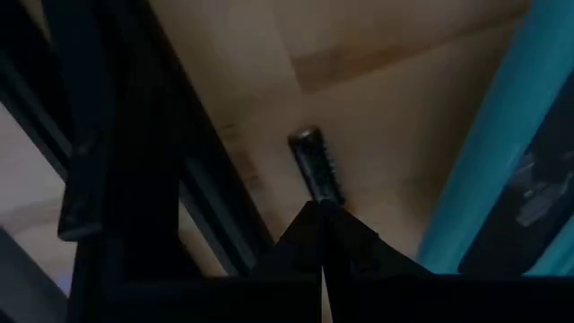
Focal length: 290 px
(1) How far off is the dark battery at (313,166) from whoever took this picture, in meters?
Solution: The dark battery at (313,166) sits about 0.128 meters away.
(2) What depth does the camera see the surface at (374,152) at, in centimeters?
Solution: It's 12.2 centimeters away.
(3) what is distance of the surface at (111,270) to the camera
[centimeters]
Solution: 7.7 centimeters, roughly.
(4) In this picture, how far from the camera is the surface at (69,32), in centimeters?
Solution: It's about 9.1 centimeters away.
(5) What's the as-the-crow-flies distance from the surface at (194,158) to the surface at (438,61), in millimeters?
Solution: Around 101 millimeters.
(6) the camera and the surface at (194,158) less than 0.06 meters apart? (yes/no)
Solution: no
